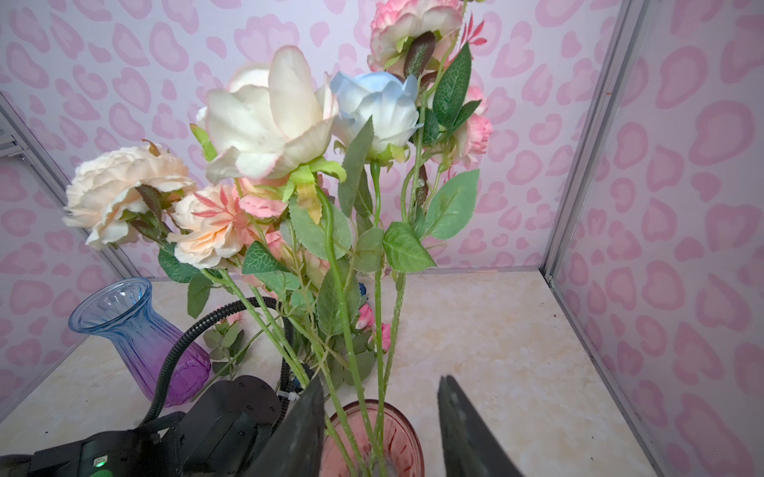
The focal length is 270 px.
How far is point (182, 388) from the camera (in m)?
0.480
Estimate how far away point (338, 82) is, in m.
0.171
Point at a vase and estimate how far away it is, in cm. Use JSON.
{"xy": [147, 340], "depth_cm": 42.6}
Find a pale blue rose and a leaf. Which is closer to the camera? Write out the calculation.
Pale blue rose: pixel (375, 95), depth ≈ 16.7 cm
Leaf: pixel (452, 206), depth ≈ 19.2 cm
Depths: 16.7 < 19.2
Closer to the camera: pale blue rose
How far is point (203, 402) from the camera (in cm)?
24.0
